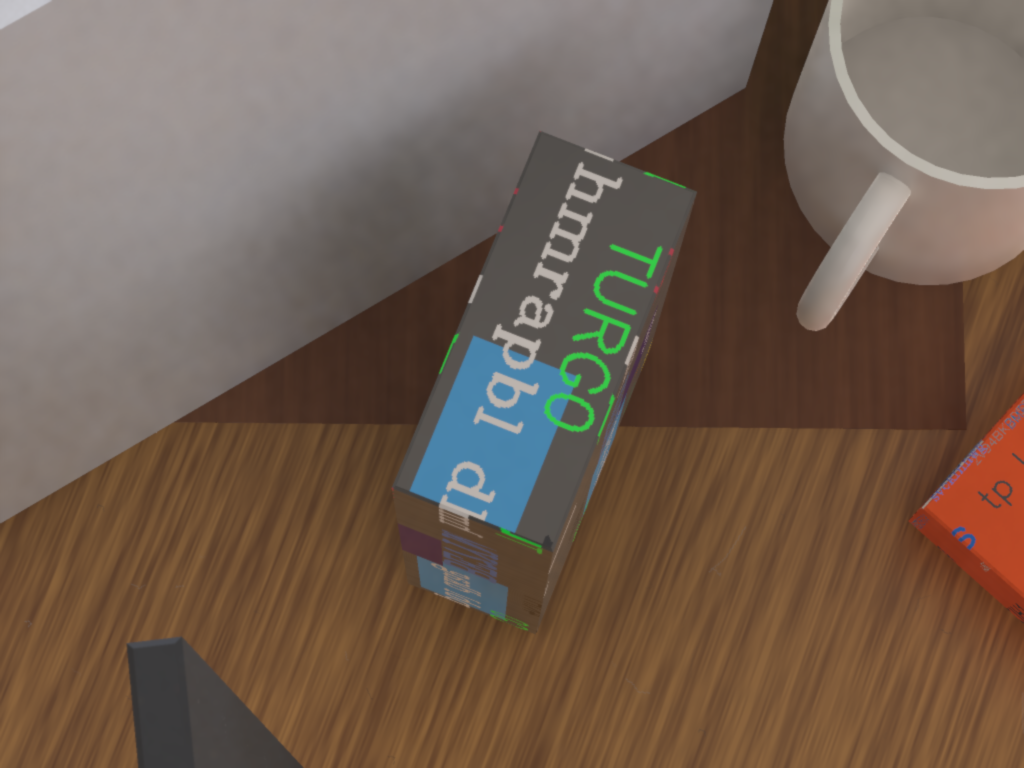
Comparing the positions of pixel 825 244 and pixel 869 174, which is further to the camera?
pixel 825 244

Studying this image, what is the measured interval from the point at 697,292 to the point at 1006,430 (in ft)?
0.323

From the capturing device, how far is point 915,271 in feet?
2.633

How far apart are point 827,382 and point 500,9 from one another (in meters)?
0.227

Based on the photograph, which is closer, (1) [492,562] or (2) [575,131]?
(1) [492,562]

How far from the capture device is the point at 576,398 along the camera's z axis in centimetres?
63.5

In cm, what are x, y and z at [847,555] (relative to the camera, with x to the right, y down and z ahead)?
(9.6, 4.9, 80.1)

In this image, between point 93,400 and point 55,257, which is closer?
point 55,257

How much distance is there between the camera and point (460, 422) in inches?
24.95

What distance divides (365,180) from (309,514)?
0.478 ft

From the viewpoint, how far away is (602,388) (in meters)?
0.636

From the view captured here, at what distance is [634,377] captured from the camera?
0.757m

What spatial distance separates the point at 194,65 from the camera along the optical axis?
0.543m

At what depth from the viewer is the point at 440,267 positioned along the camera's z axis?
2.676ft

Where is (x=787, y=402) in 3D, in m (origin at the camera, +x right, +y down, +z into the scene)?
(0.079, 0.005, 0.809)

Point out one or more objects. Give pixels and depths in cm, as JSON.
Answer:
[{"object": "mug", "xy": [932, 109], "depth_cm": 82.3}]

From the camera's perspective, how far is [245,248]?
0.682 metres

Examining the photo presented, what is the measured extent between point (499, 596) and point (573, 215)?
0.139 m
